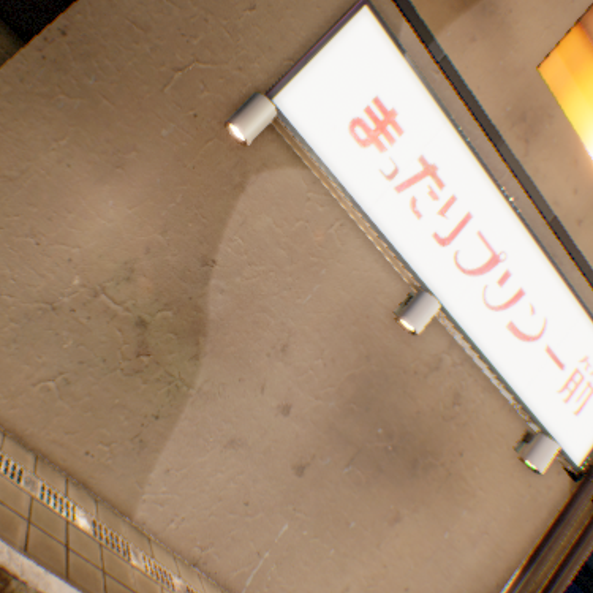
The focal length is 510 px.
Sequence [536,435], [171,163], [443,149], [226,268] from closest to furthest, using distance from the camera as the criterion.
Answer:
[171,163]
[226,268]
[443,149]
[536,435]

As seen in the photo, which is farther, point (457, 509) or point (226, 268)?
point (457, 509)

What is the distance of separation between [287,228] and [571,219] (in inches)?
157

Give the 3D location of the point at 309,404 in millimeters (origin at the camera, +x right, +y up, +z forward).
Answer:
(105, -1124, 5572)

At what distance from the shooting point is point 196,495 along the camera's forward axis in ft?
17.0

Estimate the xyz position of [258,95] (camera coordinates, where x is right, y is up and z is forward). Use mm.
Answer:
(-354, 1826, 4425)

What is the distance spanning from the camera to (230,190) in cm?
482

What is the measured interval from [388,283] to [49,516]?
393 centimetres

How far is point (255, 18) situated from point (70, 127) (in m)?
2.05

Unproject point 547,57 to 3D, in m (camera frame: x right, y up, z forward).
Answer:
(3.38, 3.28, 7.03)

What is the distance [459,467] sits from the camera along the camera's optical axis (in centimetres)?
662

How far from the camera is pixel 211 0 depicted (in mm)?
4452

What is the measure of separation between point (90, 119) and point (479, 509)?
6.44 m

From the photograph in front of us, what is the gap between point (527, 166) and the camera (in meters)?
6.38

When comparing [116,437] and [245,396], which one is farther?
[245,396]

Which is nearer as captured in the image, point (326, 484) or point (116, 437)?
point (116, 437)

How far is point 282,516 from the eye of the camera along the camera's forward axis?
18.5 ft

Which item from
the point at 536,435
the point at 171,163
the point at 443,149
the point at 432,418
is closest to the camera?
the point at 171,163

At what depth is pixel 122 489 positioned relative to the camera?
190 inches

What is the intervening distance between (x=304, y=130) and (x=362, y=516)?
14.3 ft

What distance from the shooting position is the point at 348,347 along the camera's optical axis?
18.6 feet

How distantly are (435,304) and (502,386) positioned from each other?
165cm

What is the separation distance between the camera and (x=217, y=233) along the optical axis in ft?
15.9
